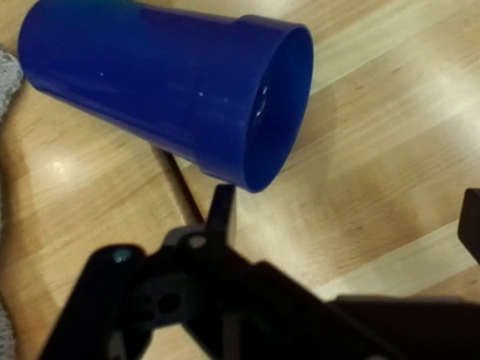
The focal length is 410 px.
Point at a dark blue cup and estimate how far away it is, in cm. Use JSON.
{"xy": [196, 78], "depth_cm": 18.1}
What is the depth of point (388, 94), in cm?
24.9
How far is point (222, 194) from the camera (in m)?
0.142
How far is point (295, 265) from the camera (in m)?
0.255
